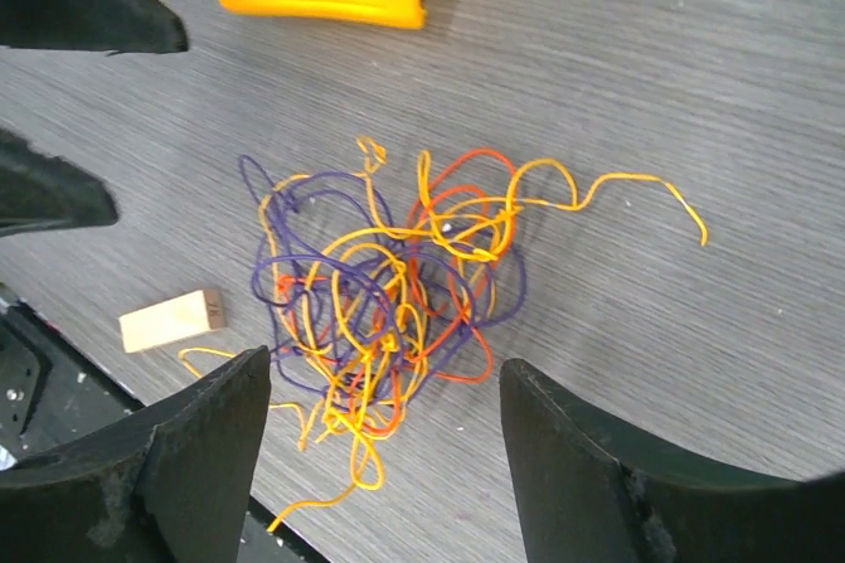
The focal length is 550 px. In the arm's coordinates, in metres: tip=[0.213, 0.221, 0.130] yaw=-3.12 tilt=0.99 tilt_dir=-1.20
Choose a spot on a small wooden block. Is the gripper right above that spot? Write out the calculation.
Small wooden block: at (161, 324)
Where the gripper would land: (503, 346)
Gap right in the image ≈ -0.209 m
Gap up in the image ≈ 0.009 m
Image right, in the arm's axes = (cos(yaw), sin(yaw)) = (cos(-3.12), sin(-3.12)) = (-1.000, -0.022)
Image up, in the arm's axes = (-sin(yaw), cos(yaw)) = (0.022, -1.000)
Move = gap right · image right + gap up · image up = -0.209 · (-1.000, -0.022) + 0.009 · (0.022, -1.000) = (0.209, -0.004) m
New position = tip + move = (0.213, 0.221) + (0.209, -0.004) = (0.422, 0.217) m
Length of the move = √(0.209² + (-0.004)²) = 0.209 m
Lined up (within 0.02 m)? 0.209 ≥ 0.02, so no
